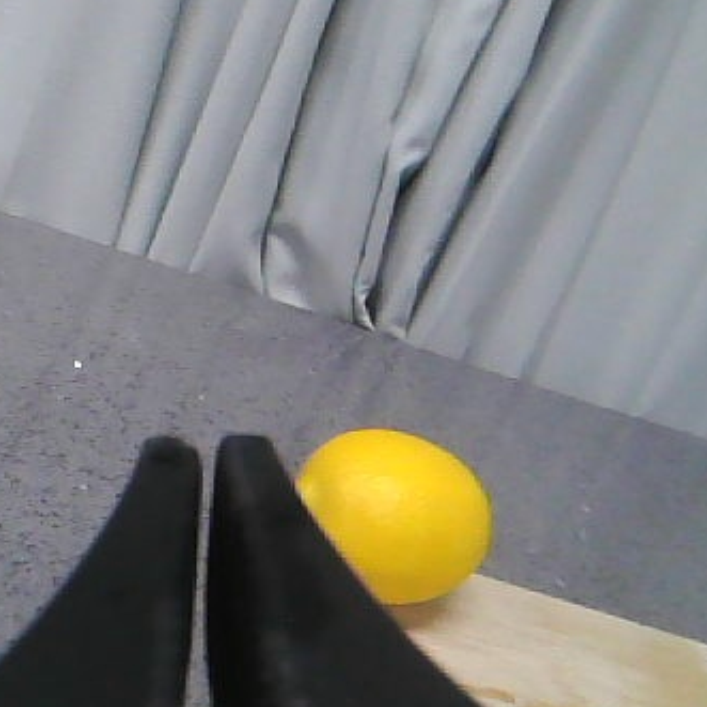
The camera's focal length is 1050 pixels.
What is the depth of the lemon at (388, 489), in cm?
39.1
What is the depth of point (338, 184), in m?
0.746
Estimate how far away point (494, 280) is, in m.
0.807
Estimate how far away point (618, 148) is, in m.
0.797
